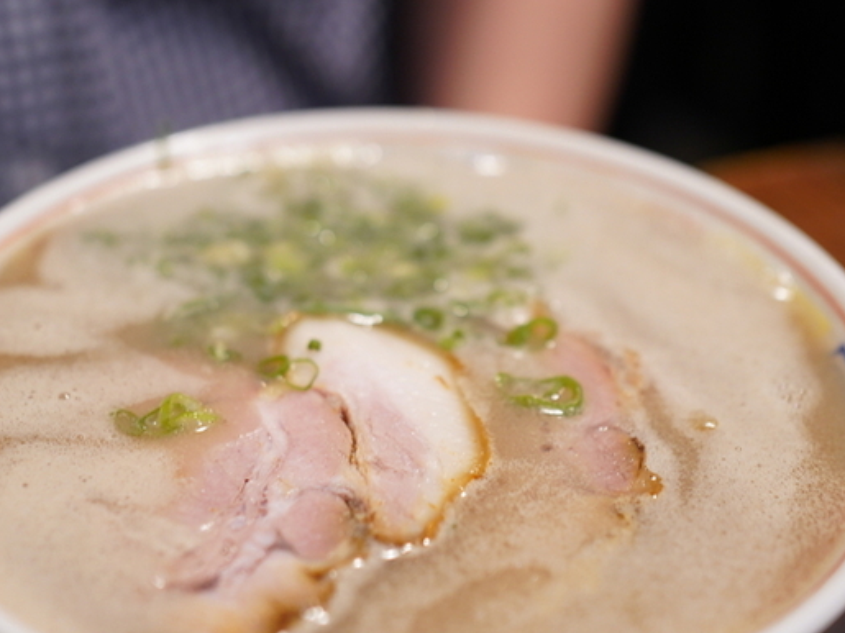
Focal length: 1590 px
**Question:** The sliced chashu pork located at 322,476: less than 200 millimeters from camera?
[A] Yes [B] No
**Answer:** [B] No

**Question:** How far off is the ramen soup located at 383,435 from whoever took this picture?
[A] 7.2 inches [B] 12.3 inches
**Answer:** [B] 12.3 inches

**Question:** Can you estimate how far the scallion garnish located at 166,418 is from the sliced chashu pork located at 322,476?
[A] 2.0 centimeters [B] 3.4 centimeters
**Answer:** [B] 3.4 centimeters

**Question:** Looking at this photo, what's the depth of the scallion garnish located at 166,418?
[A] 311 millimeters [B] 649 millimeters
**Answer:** [A] 311 millimeters

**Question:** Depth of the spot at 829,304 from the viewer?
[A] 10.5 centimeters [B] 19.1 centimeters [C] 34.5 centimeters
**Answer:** [C] 34.5 centimeters

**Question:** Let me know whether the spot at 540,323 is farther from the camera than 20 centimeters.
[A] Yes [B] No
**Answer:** [A] Yes

